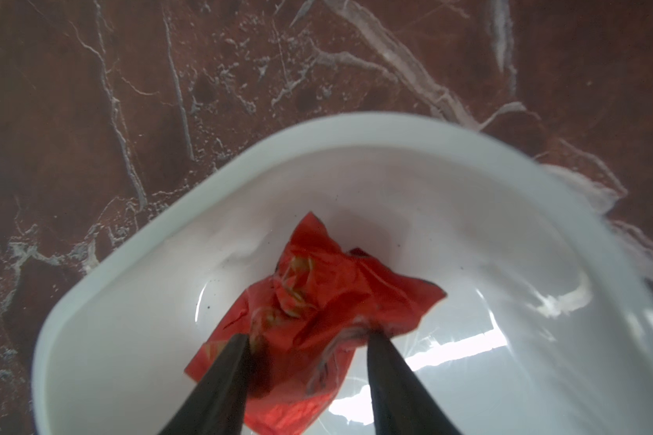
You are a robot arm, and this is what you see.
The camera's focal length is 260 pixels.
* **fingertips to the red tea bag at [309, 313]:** 2 centimetres
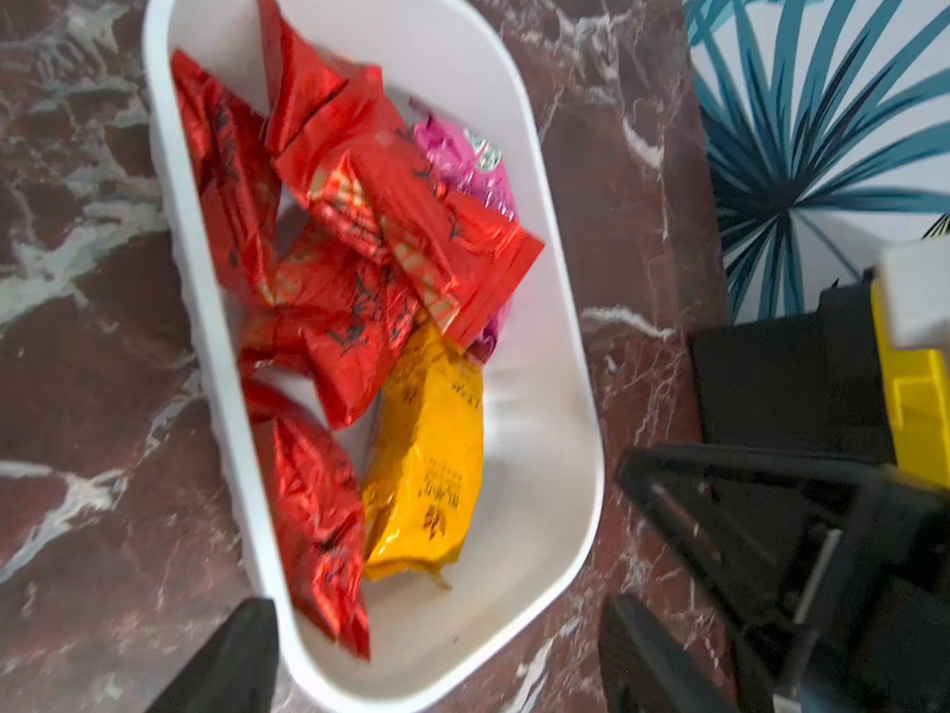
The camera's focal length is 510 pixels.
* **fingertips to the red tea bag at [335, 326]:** 12 centimetres
